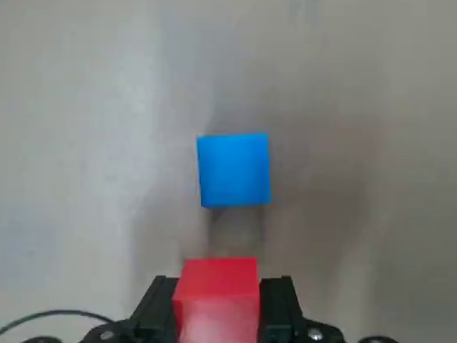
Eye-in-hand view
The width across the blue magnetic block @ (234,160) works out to 3.4 cm.
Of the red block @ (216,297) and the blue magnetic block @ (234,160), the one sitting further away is the blue magnetic block.
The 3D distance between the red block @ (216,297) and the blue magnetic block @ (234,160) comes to 6.7 cm.
